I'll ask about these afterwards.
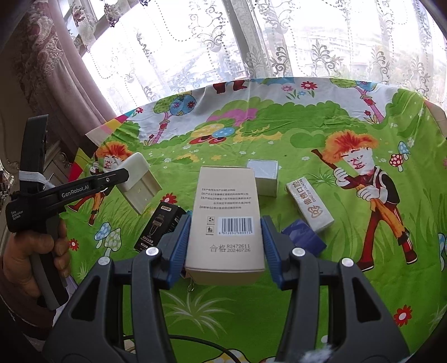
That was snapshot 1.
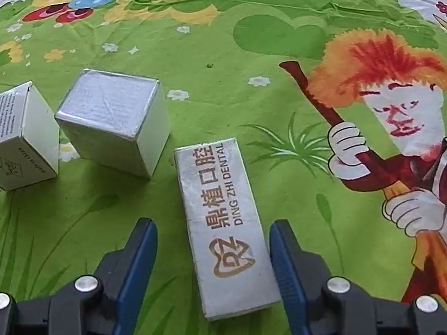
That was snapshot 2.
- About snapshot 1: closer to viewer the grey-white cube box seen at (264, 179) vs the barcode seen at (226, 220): the barcode
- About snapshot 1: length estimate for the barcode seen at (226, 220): 0.8 inches
